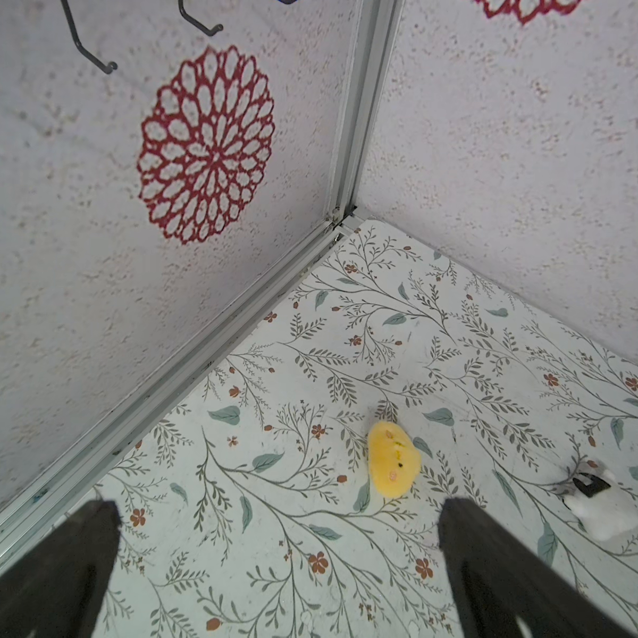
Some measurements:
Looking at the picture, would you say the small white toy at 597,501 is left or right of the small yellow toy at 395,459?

right

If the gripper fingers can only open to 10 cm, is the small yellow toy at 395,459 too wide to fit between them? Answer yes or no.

no

